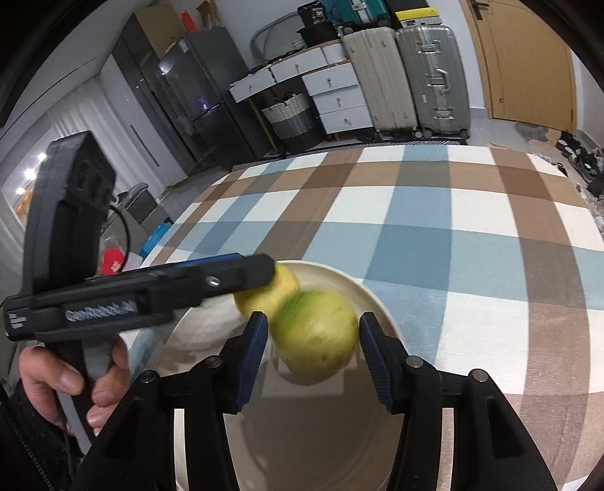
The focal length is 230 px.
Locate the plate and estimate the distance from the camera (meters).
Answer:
(321, 434), 0.110 meters

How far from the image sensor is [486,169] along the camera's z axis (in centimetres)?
20.7

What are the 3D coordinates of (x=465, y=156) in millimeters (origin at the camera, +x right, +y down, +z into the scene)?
(202, -140, 236)

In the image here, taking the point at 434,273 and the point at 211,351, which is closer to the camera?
the point at 434,273

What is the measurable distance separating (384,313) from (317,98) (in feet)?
5.42

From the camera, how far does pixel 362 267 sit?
187mm

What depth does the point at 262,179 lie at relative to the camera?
0.39 m

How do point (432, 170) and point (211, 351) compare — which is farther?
point (432, 170)

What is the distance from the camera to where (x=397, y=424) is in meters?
0.10

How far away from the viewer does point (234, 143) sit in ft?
6.17

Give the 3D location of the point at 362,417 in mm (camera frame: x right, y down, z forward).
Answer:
(28, 88, 109)

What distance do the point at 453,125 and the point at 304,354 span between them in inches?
60.83

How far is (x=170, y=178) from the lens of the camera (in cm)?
284.9

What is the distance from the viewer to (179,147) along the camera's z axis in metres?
2.29

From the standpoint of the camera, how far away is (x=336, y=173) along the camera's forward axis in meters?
0.31

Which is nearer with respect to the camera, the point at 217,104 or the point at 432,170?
the point at 432,170

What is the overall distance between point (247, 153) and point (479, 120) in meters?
2.06

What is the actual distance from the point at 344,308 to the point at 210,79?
215.4 cm
